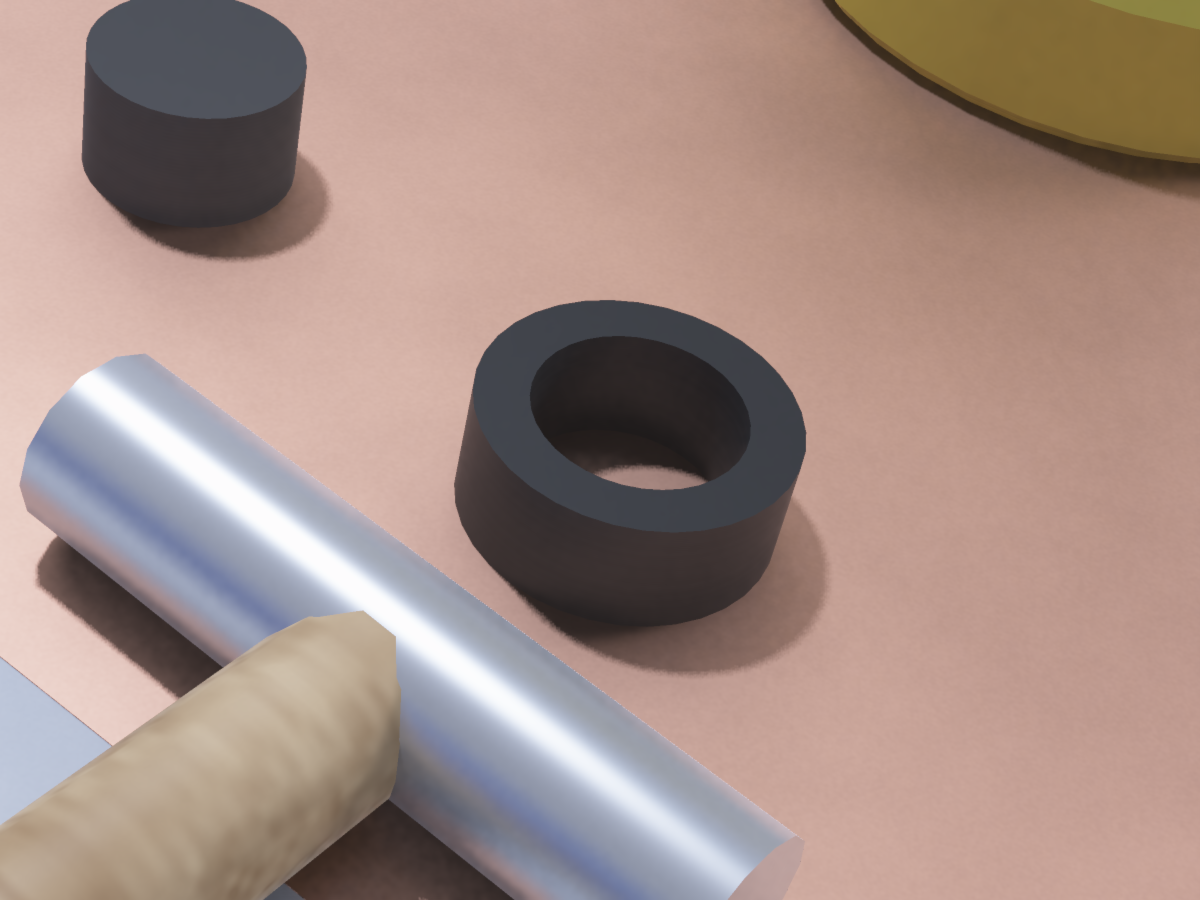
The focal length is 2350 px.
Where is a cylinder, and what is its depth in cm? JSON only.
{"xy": [192, 110], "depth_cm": 36.2}
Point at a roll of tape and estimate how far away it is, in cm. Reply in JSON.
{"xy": [611, 526], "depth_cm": 31.6}
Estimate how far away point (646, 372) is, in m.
0.35
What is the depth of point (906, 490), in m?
0.36
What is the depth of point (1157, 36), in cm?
41.8
